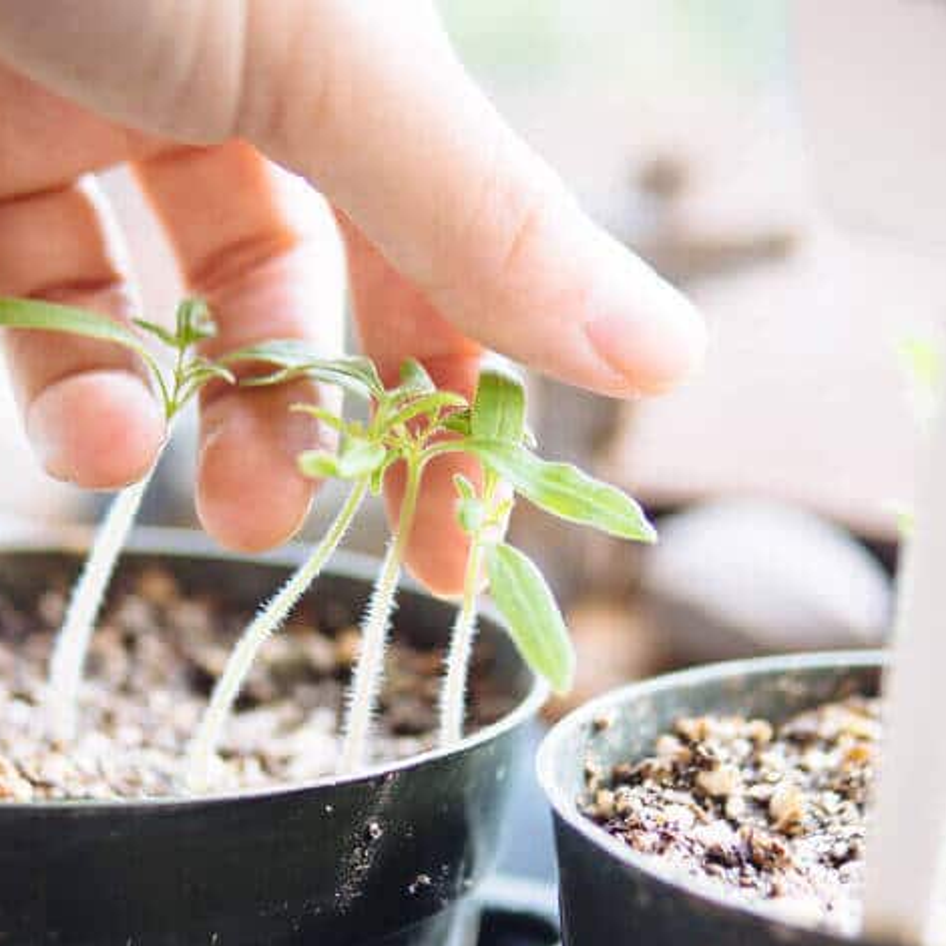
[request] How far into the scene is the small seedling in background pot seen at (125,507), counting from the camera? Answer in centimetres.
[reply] 26.6 centimetres
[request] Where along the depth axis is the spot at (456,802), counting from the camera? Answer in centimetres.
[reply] 23.6 centimetres
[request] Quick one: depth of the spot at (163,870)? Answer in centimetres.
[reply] 22.0 centimetres
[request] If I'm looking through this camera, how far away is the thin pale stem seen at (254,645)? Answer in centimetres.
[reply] 24.3 centimetres
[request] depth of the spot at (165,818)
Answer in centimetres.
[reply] 21.8 centimetres
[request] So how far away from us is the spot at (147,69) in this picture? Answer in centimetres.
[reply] 20.9 centimetres
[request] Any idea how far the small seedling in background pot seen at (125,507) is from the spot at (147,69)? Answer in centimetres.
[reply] 6.8 centimetres
